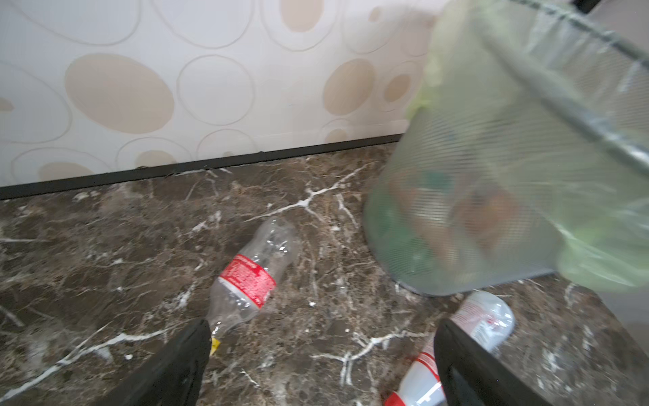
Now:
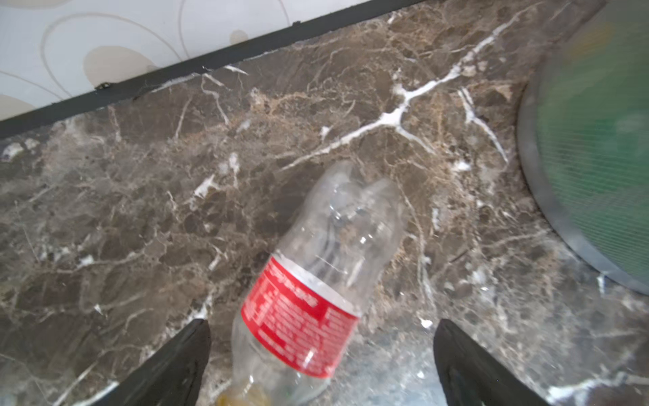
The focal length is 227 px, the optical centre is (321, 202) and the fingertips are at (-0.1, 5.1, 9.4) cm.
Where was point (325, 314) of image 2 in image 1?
[259, 272]
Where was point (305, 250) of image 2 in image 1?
[253, 251]
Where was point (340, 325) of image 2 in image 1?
[265, 279]
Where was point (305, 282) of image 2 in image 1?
[252, 259]
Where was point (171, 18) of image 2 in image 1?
[195, 142]
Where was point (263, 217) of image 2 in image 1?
[230, 244]
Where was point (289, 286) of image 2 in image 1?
[244, 261]
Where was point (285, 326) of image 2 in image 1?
[241, 275]
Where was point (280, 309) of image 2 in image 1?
[239, 269]
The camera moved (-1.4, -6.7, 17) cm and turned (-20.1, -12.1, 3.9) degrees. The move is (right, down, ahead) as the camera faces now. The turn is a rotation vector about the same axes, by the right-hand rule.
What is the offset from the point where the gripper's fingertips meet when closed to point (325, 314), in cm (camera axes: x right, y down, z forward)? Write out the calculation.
In image 1: (259, 272)
Lens distortion: small
Without the rotation = (259, 272) rotated by (20.1, 12.1, -3.9) degrees = (312, 191)
Parallax in y = 191 - 314 = -123 px
Pixels from centre = 191 - 202 = -11 px
Depth = (focal length × move down - pixels from centre × move ahead) / parallax = (227 × (-6.7) - (-11) × 17) / (-123) = (-1520.9 - (-187)) / (-123) = -1333.9 / (-123) = 10.8 cm
Right of the camera ≈ 0.2 cm
Down from the camera ≈ 5.0 cm
From the fingertips = (right, down, depth) - fingertips = (0.2, 5.0, 10.8) - (-0.1, 5.1, 9.4) = (0.3, -0.1, 1.4) cm
Would closing now pinch that exact spot? maybe
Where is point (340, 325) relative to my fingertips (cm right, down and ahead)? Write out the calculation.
In image 1: (265, 279)
Lens distortion: small
Without the rotation = (265, 279) rotated by (20.1, 12.1, -3.9) degrees = (318, 197)
Parallax in y = 197 - 325 = -128 px
Pixels from centre = 197 - 202 = -5 px
Depth = (focal length × move down - pixels from centre × move ahead) / parallax = (227 × (-6.7) - (-5) × 17) / (-128) = (-1520.9 - (-85)) / (-128) = -1435.9 / (-128) = 11.2 cm
Right of the camera ≈ 0.9 cm
Down from the camera ≈ 5.7 cm
From the fingertips = (right, down, depth) - fingertips = (0.9, 5.7, 11.2) - (-0.1, 5.1, 9.4) = (1.0, 0.6, 1.8) cm
Would closing now pinch that exact spot? maybe
